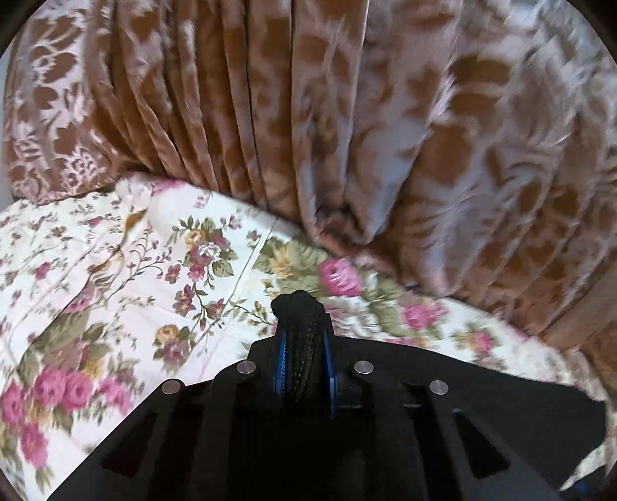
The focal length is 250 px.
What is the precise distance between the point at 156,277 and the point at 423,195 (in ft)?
0.867

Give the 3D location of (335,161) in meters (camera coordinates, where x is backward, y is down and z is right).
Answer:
(-0.209, -0.080, 0.024)

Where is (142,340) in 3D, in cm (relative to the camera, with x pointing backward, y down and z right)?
(-15.1, 6.9, -13.1)

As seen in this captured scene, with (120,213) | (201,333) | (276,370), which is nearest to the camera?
(276,370)

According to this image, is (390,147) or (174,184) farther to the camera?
(174,184)

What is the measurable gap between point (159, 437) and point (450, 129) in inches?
9.94

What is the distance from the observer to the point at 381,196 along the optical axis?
0.734ft

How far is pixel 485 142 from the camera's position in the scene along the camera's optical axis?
6.24 inches

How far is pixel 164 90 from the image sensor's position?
7.14 inches

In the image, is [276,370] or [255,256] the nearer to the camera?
[276,370]

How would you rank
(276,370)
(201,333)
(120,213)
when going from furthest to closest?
(120,213) → (201,333) → (276,370)

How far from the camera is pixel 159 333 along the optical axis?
0.162m

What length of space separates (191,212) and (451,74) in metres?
0.284

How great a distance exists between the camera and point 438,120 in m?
0.163

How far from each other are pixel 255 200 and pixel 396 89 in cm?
19.4

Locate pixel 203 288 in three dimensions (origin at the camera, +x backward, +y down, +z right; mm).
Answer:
(-203, 33, -93)

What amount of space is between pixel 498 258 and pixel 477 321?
0.331 feet

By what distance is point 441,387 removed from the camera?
0.203 ft

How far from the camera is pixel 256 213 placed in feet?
0.920

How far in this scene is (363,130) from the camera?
182mm

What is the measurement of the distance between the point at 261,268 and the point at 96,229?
21.2cm

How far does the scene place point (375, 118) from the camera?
0.567 feet

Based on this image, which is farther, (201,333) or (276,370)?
(201,333)
